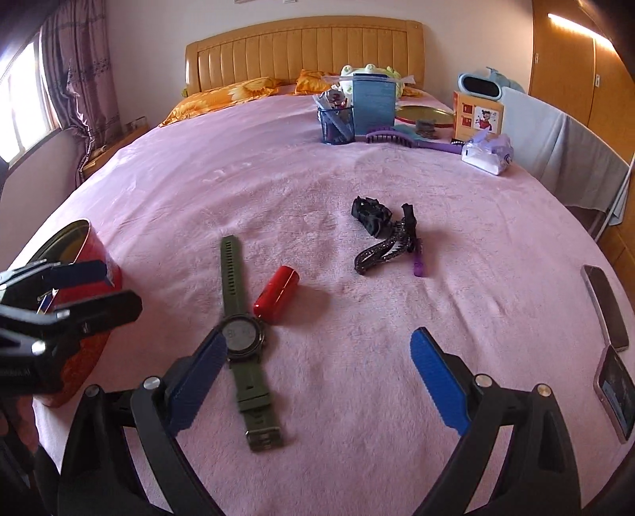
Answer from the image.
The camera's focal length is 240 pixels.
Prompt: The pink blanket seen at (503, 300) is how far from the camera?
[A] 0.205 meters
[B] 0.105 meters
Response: A

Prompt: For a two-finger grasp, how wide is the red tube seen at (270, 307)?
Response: 0.025 meters

